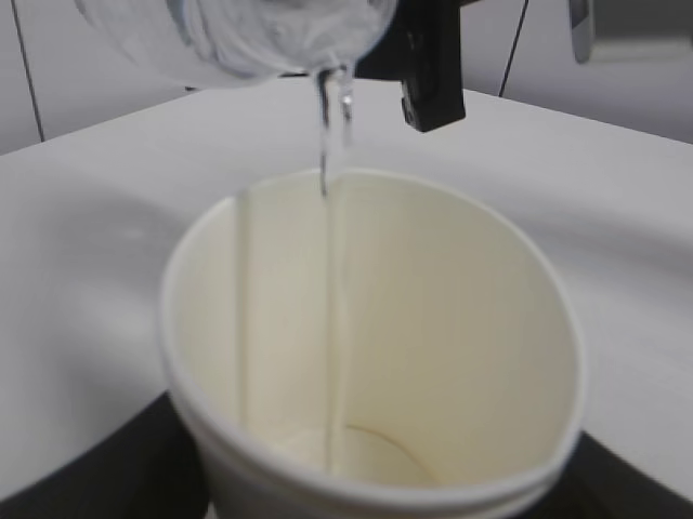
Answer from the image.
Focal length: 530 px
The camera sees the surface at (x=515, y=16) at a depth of 61 cm.
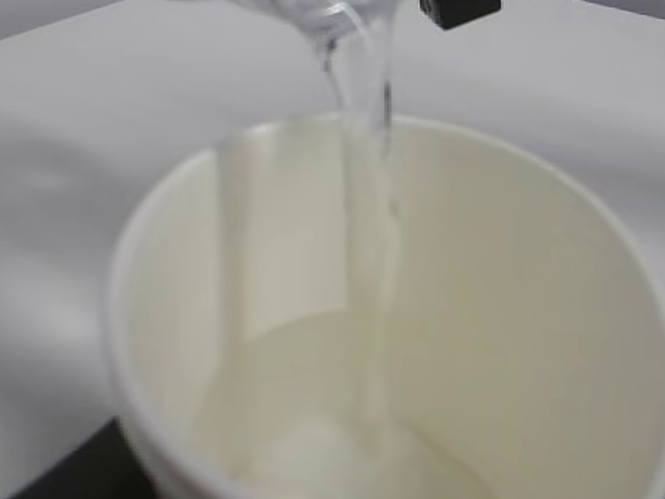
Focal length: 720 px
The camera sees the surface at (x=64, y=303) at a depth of 24 cm.
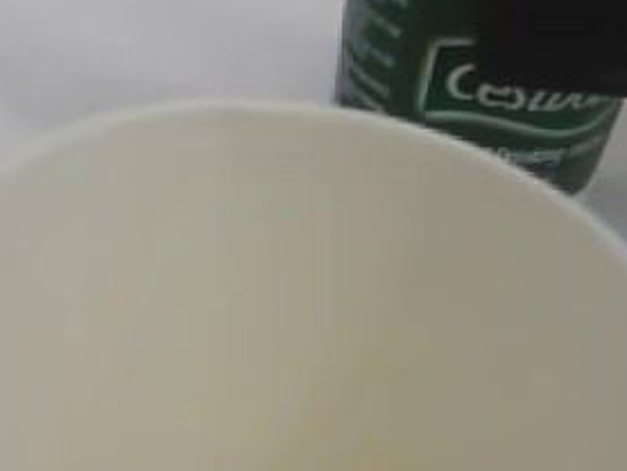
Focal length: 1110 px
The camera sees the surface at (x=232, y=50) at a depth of 36 cm.
